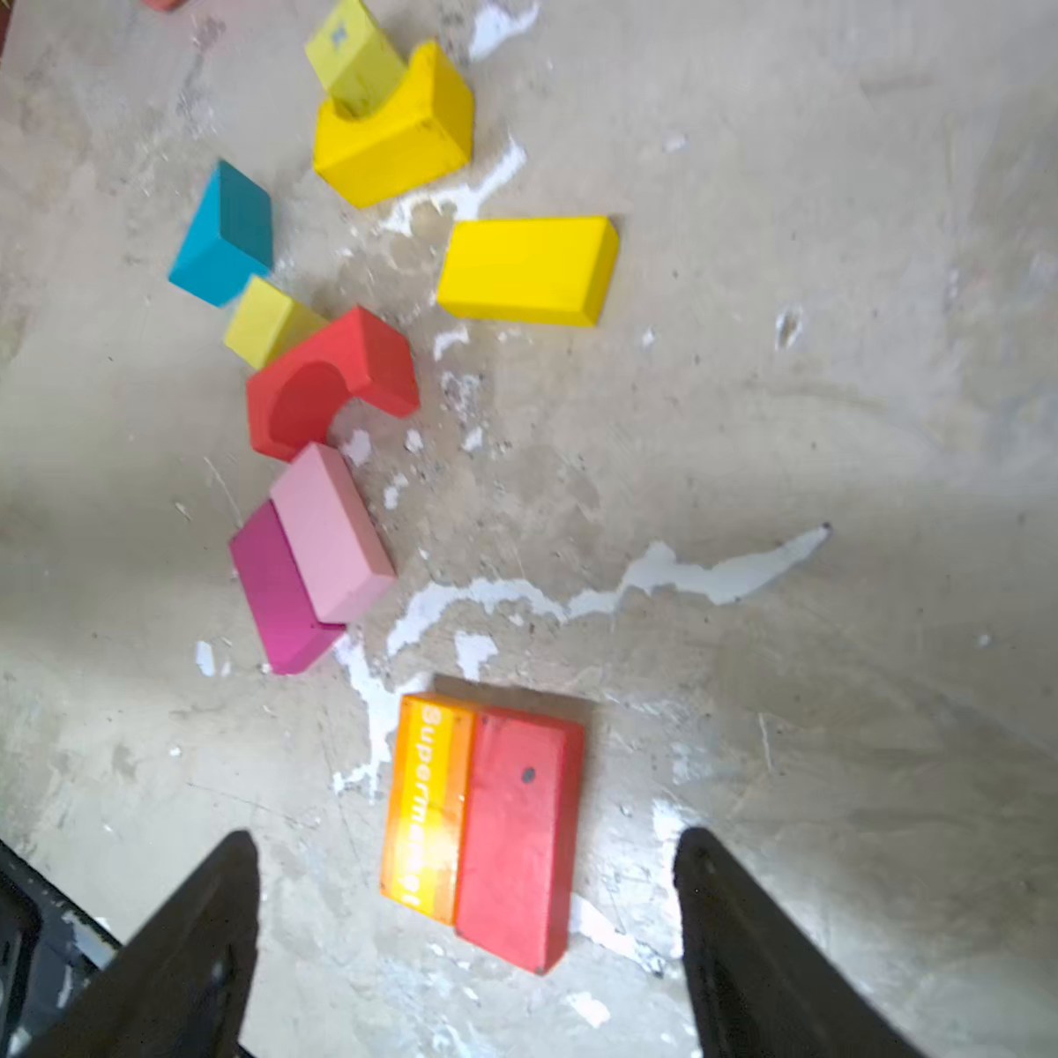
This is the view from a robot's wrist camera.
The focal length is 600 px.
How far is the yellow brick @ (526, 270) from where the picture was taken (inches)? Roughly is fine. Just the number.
8
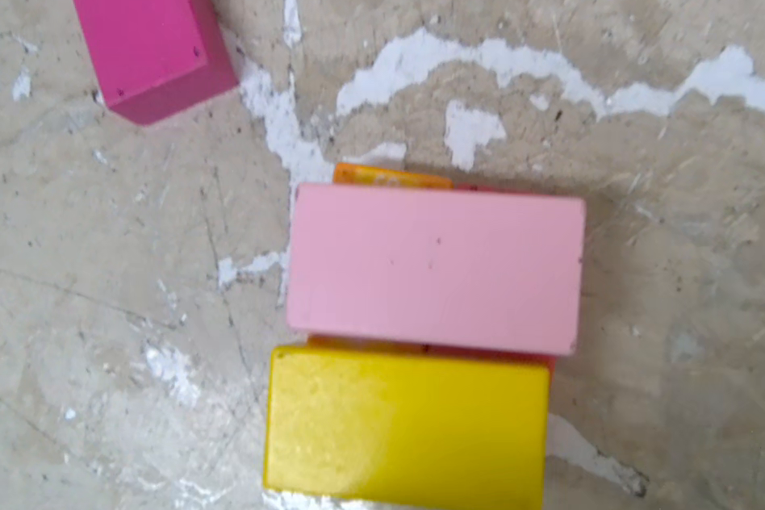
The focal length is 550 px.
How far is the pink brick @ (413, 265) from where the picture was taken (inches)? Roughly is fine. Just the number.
4
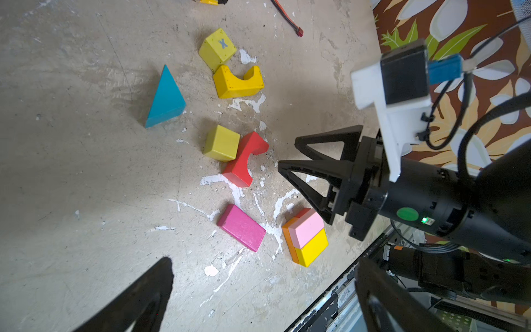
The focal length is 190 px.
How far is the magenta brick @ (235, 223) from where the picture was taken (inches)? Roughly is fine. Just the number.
9
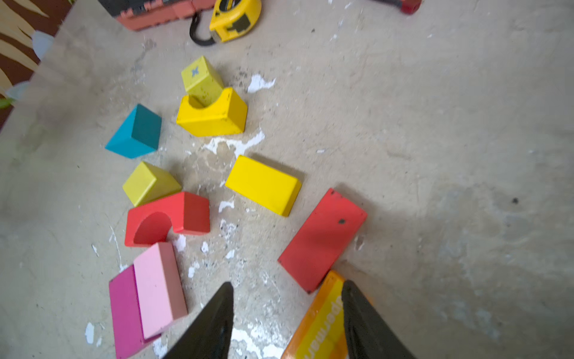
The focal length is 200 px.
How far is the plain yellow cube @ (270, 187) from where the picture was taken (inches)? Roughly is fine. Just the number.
6
